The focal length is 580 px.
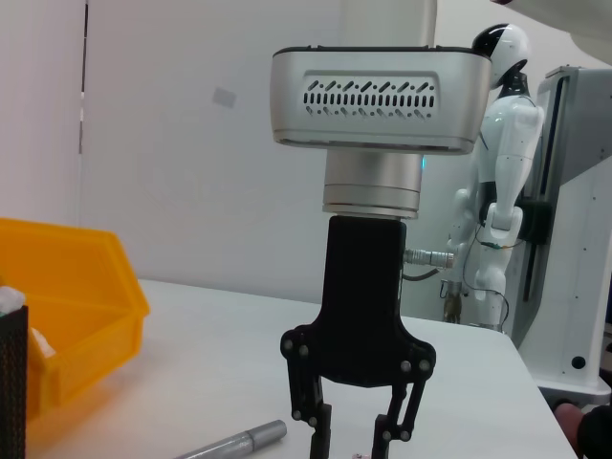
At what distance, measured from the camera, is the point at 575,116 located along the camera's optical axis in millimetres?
1817

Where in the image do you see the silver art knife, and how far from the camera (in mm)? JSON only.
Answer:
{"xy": [234, 443], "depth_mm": 378}

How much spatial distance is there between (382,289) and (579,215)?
179.5 cm

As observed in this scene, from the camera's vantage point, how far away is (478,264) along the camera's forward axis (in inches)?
74.08

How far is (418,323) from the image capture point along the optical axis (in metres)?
0.73

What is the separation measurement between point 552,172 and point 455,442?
1.64 metres

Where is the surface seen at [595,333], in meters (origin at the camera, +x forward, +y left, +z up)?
(1.895, -0.953, -0.328)

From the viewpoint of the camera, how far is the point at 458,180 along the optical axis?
249.3 centimetres

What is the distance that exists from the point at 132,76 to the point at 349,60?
2.091ft

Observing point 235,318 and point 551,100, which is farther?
point 551,100

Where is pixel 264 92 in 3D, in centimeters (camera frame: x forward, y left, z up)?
(79.0, 4.7, 18.9)

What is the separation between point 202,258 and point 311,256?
154 mm

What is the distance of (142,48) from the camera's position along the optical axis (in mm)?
807

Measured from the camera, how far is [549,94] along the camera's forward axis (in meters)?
1.92

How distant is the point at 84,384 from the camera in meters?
0.40

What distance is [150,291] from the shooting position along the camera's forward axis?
767mm

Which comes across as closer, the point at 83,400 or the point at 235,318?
the point at 83,400

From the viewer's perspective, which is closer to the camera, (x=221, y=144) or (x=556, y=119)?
(x=221, y=144)
